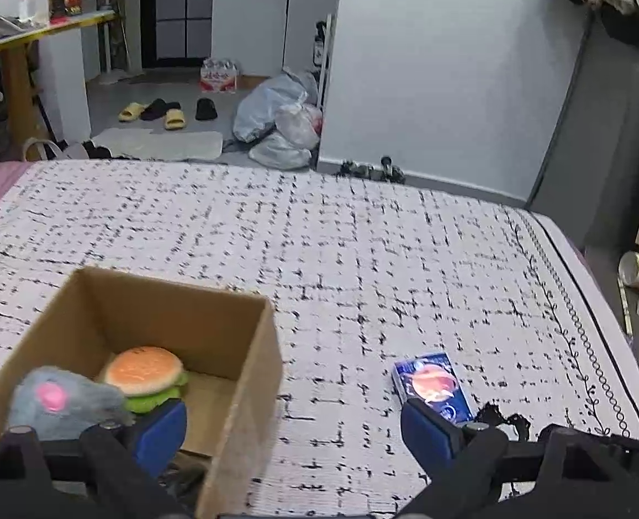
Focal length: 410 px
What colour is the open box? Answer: Brown
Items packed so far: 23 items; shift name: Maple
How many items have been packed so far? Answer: So far, 23 items have been packed.
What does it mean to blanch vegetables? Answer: Boil briefly, then cool in ice water
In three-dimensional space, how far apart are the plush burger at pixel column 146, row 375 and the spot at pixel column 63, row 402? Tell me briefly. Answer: approx 8.3 cm
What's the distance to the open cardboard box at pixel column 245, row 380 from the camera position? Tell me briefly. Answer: 20.5 cm from the camera.
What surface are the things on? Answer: They are on what looks like a bed with a white, black-patterned cover.
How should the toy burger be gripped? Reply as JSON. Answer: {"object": "toy burger", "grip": "gently around the sides", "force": "light"}
